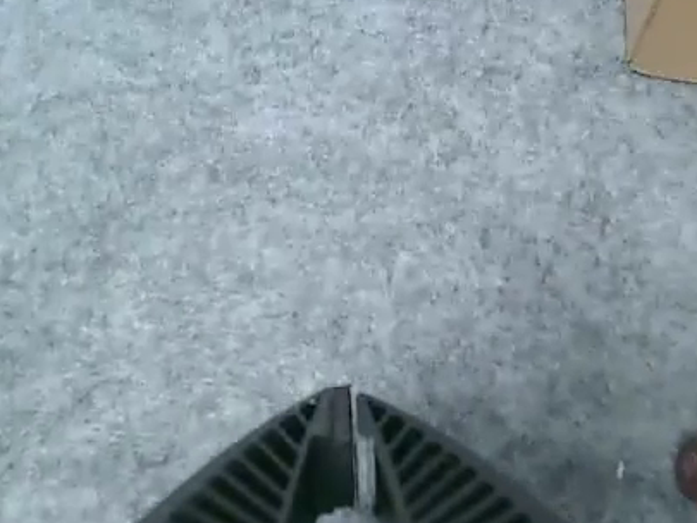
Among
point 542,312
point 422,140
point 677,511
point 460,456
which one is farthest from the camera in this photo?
point 422,140

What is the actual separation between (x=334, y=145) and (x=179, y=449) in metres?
0.093

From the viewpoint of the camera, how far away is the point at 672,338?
19.1 cm

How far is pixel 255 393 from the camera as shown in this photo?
0.182 meters

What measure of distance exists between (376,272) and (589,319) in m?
0.056

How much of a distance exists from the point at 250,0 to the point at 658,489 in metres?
0.184

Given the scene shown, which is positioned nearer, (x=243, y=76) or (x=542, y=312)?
(x=542, y=312)

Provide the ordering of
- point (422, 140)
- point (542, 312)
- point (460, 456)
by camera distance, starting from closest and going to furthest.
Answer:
point (460, 456), point (542, 312), point (422, 140)

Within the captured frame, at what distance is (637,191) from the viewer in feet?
0.704

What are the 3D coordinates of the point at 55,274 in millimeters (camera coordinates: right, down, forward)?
(-72, 3, 197)

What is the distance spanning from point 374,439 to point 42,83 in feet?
0.534

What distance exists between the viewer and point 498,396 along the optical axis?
0.183 m

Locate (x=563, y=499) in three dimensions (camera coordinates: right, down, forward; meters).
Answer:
(0.048, 0.053, 0.171)

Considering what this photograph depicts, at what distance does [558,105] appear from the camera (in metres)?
0.230

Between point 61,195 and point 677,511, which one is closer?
point 677,511

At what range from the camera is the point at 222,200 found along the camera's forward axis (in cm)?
20.9

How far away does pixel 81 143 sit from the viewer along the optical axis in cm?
21.7

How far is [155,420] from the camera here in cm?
17.9

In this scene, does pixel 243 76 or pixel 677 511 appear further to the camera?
pixel 243 76

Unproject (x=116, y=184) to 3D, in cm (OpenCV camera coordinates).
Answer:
(-6.1, -2.0, 21.1)

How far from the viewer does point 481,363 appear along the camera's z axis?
187mm

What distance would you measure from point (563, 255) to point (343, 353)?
0.065m

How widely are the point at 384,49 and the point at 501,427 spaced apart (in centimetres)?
12.3
